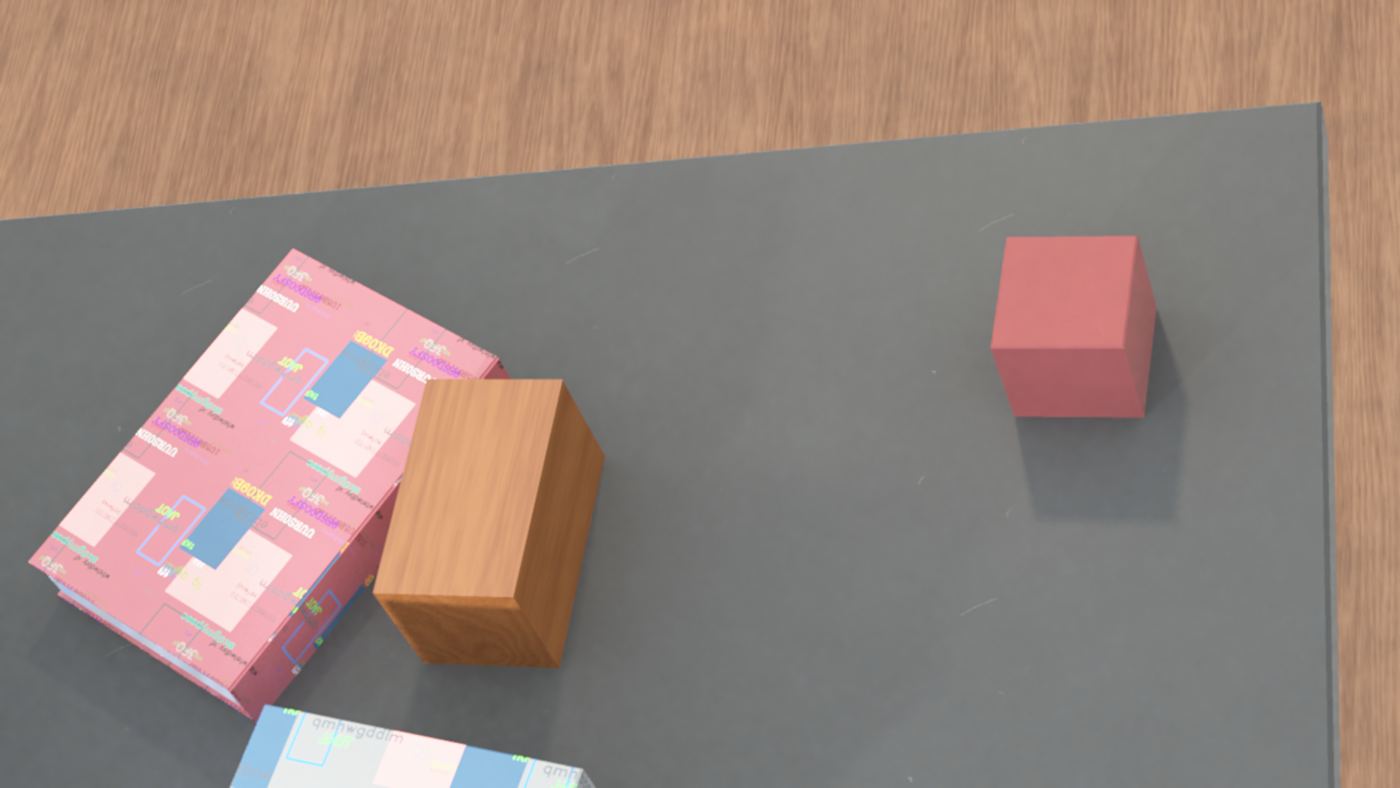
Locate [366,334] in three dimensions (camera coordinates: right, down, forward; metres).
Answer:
(-0.139, -0.025, 1.324)

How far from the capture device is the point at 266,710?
46.15 inches

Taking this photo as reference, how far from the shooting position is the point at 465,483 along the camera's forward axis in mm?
1233

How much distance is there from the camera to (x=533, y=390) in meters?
1.249

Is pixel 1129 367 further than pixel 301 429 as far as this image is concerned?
No

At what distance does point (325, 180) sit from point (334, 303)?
1.125 metres

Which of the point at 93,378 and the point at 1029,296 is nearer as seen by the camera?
the point at 1029,296

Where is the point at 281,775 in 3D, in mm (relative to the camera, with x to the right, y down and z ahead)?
(-152, 139, 1155)

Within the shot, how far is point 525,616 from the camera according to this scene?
47.71 inches

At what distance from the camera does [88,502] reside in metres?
1.316

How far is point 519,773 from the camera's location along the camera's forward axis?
3.706 ft

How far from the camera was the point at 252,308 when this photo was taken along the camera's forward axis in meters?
1.348

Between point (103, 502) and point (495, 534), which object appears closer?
point (495, 534)

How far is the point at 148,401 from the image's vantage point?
1.374 metres

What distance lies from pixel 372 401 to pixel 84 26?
4.553ft

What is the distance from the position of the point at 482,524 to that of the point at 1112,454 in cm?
24.6

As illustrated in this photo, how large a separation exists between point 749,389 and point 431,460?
138 millimetres
